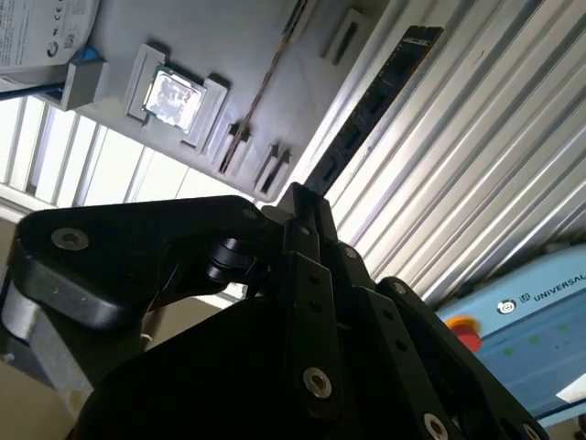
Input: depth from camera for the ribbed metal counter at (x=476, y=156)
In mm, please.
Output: 302 millimetres or so.
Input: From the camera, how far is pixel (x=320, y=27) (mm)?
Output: Approximately 249 millimetres.
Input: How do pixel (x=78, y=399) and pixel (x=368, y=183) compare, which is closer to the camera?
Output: Pixel (x=78, y=399).
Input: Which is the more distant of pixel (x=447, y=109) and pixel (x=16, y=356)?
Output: Pixel (x=447, y=109) is the more distant one.
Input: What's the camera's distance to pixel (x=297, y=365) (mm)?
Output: About 63 millimetres.
